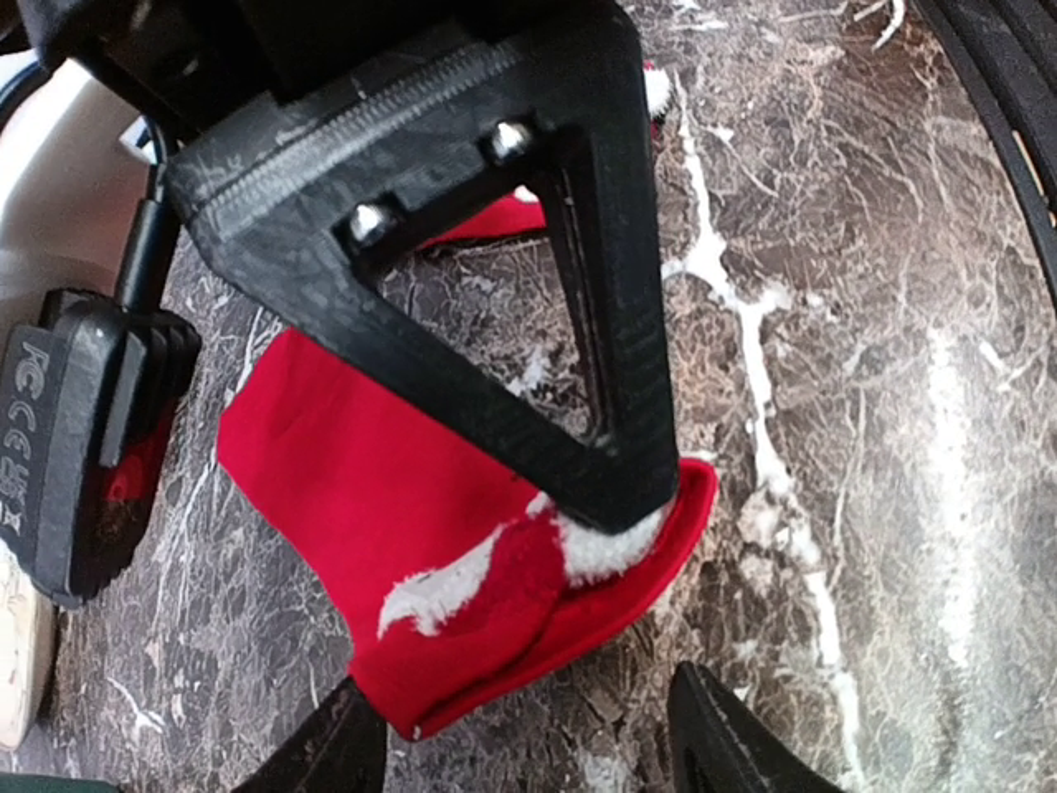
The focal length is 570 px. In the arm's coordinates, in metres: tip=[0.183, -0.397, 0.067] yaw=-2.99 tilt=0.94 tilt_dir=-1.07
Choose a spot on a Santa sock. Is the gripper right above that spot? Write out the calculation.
Santa sock: pixel (468, 587)
Where the gripper would land: (618, 677)
Offset right in the picture ≈ -0.014 m
Offset up in the picture ≈ 0.020 m
Picture right, in the arm's axes = (cos(yaw), sin(yaw)) = (cos(-2.99), sin(-2.99)) = (-0.989, -0.151)
Picture up, in the arm's axes = (-sin(yaw), cos(yaw)) = (0.151, -0.989)
Move = offset right × picture right + offset up × picture up = -0.014 × (-0.989, -0.151) + 0.020 × (0.151, -0.989) = (0.017, -0.018) m
New position = tip + move = (0.183, -0.397) + (0.017, -0.018) = (0.200, -0.415) m
Distance to move = √(0.017² + (-0.018)²) = 0.025 m
Lined up (within 0.02 m)? 0.025 ≥ 0.02, so no
